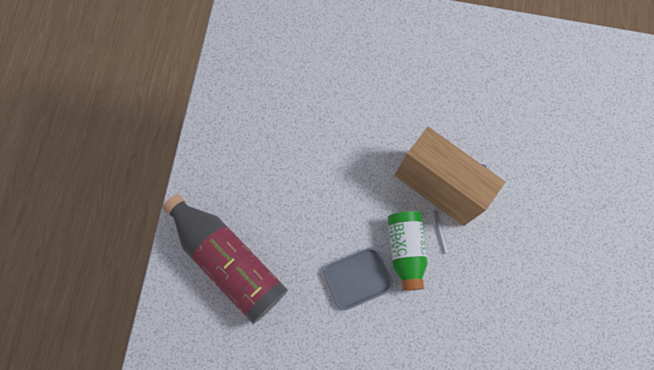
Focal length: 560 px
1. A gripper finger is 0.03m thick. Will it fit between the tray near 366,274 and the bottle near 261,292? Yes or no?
Yes
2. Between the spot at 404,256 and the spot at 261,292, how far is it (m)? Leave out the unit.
0.20
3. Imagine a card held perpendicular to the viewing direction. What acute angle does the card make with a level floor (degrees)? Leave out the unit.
16
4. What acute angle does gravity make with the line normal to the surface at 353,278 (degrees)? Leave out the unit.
0
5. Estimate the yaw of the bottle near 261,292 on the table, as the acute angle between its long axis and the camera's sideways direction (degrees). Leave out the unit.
45
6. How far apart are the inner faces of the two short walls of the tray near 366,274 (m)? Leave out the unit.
0.08
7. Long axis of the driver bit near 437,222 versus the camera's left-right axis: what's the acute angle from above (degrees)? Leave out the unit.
78
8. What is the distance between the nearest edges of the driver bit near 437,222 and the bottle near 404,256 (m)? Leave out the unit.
0.03
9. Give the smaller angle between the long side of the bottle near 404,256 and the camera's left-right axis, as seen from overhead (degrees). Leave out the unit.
85
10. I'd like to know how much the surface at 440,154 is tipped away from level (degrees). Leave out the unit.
0
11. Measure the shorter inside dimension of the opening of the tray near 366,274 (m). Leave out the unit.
0.06
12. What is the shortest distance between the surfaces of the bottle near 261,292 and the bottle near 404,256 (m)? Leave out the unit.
0.15
